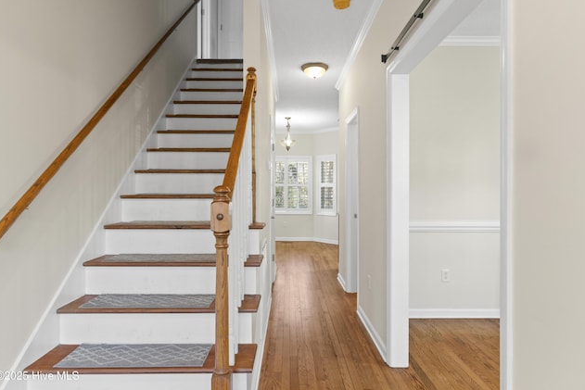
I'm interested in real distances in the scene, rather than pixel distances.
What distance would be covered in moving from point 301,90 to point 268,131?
203 centimetres

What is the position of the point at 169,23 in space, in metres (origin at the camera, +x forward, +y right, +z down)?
(3.60, -1.30, -1.81)

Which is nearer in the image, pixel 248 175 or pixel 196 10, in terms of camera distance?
pixel 248 175

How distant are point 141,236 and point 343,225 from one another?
9.73 ft

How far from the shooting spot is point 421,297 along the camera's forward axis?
3425mm

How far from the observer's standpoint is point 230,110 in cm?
354

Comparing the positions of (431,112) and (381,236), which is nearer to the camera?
(381,236)

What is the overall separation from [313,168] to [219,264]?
765cm

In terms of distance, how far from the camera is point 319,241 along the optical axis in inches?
339

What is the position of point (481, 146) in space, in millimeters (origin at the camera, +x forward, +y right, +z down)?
(3402, 1883, -480)

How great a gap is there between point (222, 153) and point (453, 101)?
2.34m

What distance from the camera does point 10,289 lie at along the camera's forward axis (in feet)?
4.83

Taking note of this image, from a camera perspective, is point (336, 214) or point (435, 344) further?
point (336, 214)

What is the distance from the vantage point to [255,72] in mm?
2408

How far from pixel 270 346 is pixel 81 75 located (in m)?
2.36

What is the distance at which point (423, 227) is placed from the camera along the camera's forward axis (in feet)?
11.2

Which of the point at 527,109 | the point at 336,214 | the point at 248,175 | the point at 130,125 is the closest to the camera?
the point at 527,109

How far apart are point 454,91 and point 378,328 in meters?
2.40

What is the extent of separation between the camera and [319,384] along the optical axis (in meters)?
2.23

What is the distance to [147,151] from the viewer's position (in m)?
2.91

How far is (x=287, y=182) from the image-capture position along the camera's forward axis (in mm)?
8883

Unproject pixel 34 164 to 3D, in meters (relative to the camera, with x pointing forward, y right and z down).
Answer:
(1.62, -1.23, -0.15)

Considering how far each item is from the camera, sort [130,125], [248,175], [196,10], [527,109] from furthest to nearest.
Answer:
[196,10], [130,125], [248,175], [527,109]
